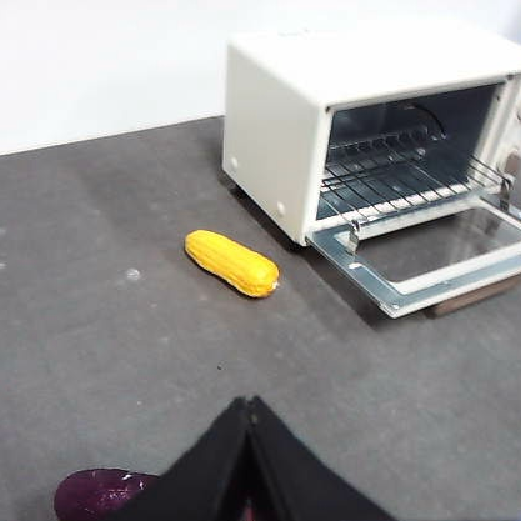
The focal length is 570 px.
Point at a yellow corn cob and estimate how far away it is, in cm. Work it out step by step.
Pixel: (239, 265)
Endpoints: (222, 277), (241, 245)
Size in the image = √((241 - 222)² + (277 - 245)²) = 37 px
True size ≈ 4.2 cm
Distance from the camera = focal length × true size / size in the image = 570 × 4.2 / 37 = 64.7 cm
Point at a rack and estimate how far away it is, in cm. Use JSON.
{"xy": [385, 175], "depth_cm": 81.6}
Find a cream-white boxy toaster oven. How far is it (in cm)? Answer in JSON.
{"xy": [377, 144], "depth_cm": 82.3}
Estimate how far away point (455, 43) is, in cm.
71.1
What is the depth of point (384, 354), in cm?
58.2
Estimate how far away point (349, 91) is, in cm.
56.9
